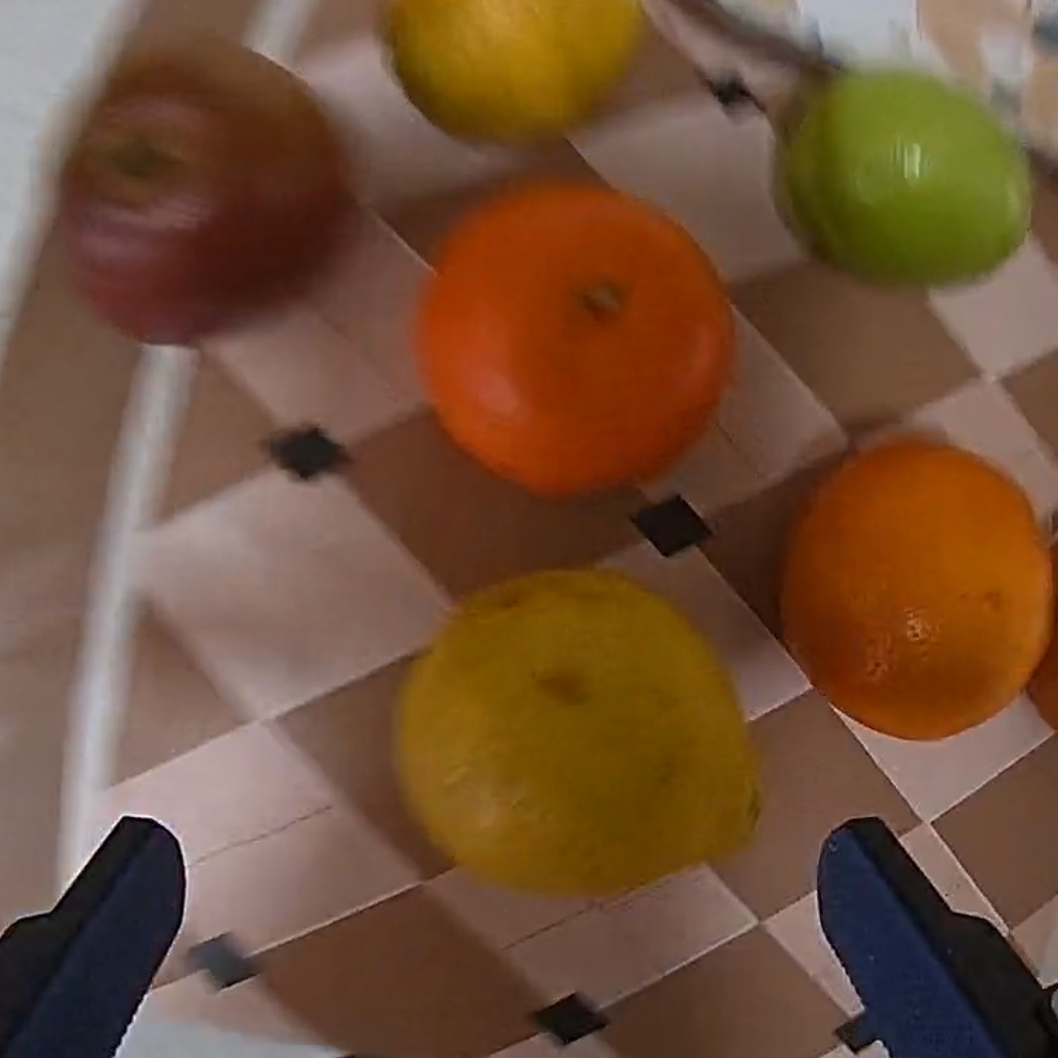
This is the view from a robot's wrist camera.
1. What's the yellow fruit at (572, 741)'s width? (Unit: centimeters) Reply in plain English.
Maybe 6.7 centimetres.
2. what is distance between the yellow fruit at (572, 741) and the green apple at (909, 188)
(Unit: centimeters) Reply in plain English.
Close to 14.5 centimetres.
3. How far back from the lens is the green apple at (909, 188)? (Unit: centimeters) Reply in plain English.
Around 16.8 centimetres.
4. The orange at (916, 588) — depth? (Unit: centimeters) Reply in plain English.
It's roughly 17.0 centimetres from the lens.
5. How far into the scene is the yellow fruit at (572, 741), counting from the camera? (Unit: centimeters) Reply in plain English.
Estimated at 15.1 centimetres.
